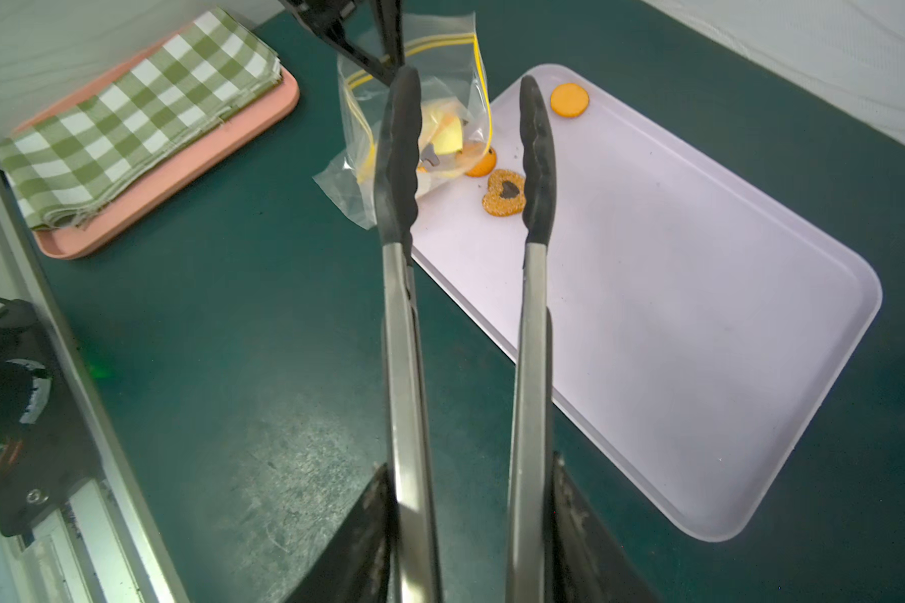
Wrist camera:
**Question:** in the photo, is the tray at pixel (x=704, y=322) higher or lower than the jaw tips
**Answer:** The tray at pixel (x=704, y=322) is higher in the photo.

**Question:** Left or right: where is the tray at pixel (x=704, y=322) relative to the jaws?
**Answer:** To center on the tray at pixel (x=704, y=322), the arm must translate right.

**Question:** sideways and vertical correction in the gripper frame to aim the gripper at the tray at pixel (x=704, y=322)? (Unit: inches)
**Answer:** The alignment correction needed for the tray at pixel (x=704, y=322) in gripper coordinates is 8.1in right and 2.6in down.

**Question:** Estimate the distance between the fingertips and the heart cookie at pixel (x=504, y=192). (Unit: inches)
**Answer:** The Euclidean distance from the gripper fingertips to the heart cookie at pixel (x=504, y=192) is 11.7in.

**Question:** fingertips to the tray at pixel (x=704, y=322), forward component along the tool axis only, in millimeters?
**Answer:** Projected onto the approach axis, the distance from the fingertips to the tray at pixel (x=704, y=322) comes to 195mm.

